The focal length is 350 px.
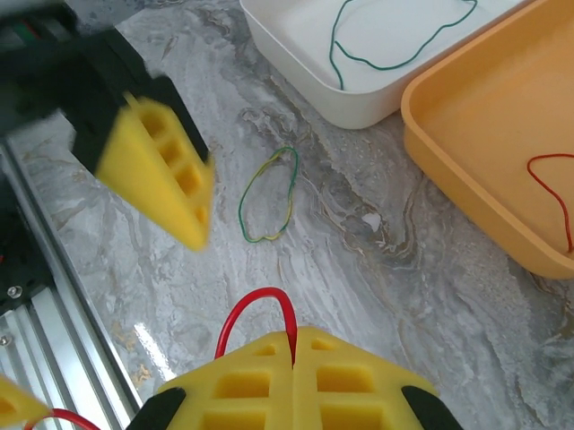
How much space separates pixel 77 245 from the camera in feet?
1.334

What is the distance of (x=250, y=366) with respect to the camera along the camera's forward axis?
72 mm

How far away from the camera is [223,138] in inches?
17.52

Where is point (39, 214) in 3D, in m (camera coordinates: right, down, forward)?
(-0.308, -0.001, 0.430)

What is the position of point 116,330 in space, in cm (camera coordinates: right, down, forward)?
(-17.8, 11.9, 35.9)

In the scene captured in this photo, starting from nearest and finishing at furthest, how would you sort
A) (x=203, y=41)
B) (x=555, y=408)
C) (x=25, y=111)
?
(x=25, y=111), (x=555, y=408), (x=203, y=41)

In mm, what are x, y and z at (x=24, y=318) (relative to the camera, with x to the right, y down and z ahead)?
(-286, 112, 376)

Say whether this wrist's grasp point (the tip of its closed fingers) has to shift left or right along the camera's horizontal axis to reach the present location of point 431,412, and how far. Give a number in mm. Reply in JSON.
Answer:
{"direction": "right", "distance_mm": 22}

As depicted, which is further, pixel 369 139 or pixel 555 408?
pixel 369 139

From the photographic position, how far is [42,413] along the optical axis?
100 millimetres

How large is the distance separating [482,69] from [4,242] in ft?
1.942

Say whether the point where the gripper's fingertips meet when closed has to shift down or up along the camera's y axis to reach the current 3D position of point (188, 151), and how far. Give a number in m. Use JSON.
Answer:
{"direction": "up", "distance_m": 0.062}

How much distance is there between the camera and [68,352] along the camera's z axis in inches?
13.91

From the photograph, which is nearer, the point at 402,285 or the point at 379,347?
the point at 379,347

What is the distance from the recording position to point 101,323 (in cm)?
36.4

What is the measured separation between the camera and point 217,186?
41.6cm

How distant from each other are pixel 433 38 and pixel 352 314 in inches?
15.04

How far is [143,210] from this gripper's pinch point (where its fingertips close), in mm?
99

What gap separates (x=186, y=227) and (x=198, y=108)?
0.365m

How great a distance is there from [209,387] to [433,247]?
334 millimetres

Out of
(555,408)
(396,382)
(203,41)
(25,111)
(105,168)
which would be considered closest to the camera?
(396,382)

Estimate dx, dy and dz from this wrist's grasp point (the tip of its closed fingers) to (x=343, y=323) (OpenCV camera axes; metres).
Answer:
(0.052, 0.069, 0.243)

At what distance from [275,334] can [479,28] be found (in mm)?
415

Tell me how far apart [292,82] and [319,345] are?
0.410 m

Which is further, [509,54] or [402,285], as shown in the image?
[509,54]

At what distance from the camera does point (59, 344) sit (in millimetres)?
358

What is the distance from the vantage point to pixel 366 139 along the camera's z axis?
0.419 metres
